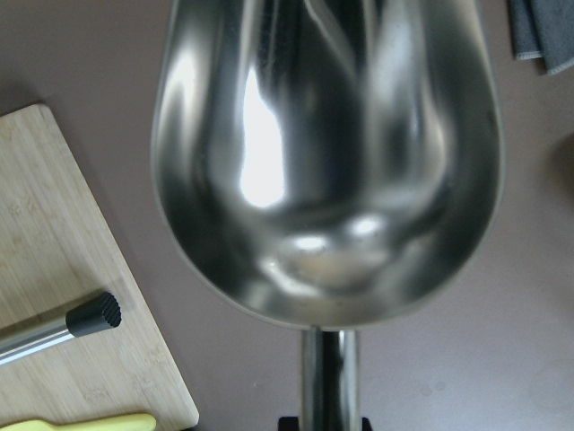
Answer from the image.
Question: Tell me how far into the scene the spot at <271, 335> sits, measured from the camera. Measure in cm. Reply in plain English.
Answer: Looking through the camera, the spot at <271, 335> is about 41.2 centimeters away.

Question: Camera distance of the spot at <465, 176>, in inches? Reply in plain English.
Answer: The range from the camera to the spot at <465, 176> is 3.7 inches.

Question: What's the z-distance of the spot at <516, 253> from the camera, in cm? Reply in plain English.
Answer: Along the camera's viewing axis, the spot at <516, 253> is 41.8 centimeters out.

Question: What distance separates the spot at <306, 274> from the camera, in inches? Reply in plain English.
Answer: Relative to the camera, the spot at <306, 274> sits at a depth of 3.5 inches.

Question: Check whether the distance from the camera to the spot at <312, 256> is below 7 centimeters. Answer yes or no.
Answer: no

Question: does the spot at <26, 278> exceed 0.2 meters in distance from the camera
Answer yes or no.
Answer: yes

